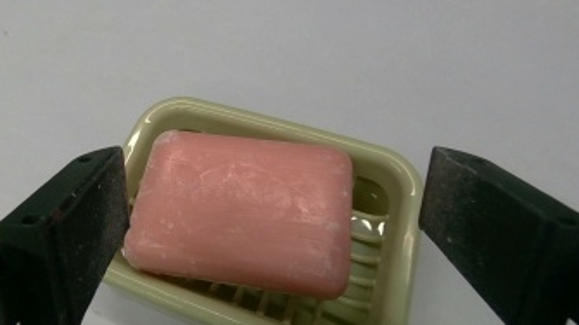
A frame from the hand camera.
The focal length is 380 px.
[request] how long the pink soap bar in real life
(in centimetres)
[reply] Roughly 7.6 cm.
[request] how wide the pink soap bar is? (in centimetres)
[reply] Roughly 5.2 cm.
